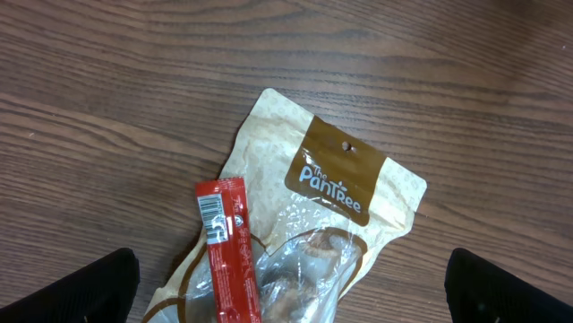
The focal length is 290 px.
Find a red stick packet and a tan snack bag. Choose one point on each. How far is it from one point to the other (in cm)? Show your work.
Red stick packet: pixel (221, 194), depth ≈ 19.9 cm
Tan snack bag: pixel (335, 196), depth ≈ 20.7 cm
Difference across the image ≈ 7.9 cm
Depth difference = 20.7 - 19.9 = 0.8 cm
Distance = sqrt(difference across the image^2 + depth difference^2) = sqrt(7.9^2 + 0.8^2) = 7.9 cm
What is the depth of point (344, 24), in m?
0.23
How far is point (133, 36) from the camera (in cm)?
20.9
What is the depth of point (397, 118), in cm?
23.9
